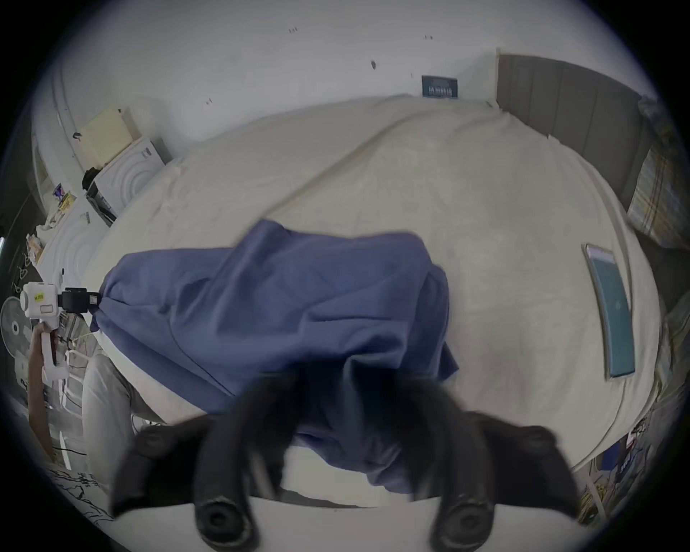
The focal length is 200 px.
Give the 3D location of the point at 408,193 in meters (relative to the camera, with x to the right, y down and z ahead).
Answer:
(0.074, -0.096, 0.219)

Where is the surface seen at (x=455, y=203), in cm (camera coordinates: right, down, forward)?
(12.4, -8.1, 19.8)

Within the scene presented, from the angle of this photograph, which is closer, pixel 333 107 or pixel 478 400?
pixel 478 400

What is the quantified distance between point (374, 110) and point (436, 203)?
0.502 meters

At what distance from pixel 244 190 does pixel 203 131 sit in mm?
1301

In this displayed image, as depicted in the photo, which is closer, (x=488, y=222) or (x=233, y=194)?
(x=488, y=222)

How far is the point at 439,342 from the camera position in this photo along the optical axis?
0.122 m

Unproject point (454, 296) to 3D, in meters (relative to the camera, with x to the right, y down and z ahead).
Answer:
(0.086, 0.016, 0.146)

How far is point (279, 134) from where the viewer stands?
469mm

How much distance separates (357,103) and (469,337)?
87.1 cm

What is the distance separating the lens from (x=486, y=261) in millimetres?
155

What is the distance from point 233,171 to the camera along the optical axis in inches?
14.61

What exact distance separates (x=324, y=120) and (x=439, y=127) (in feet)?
1.085

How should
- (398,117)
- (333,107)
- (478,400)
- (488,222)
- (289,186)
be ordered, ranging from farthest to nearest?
(333,107) → (398,117) → (289,186) → (488,222) → (478,400)

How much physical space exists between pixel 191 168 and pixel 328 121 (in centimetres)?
51.3

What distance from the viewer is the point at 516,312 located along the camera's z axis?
0.411 feet

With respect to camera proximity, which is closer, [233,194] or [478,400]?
[478,400]

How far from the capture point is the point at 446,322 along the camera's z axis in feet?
0.429

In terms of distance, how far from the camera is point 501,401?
9.6 centimetres

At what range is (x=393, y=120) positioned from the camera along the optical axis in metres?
0.377

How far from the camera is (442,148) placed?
266mm

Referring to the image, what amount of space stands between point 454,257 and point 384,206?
0.308 feet

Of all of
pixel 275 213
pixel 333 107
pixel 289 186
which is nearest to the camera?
pixel 275 213
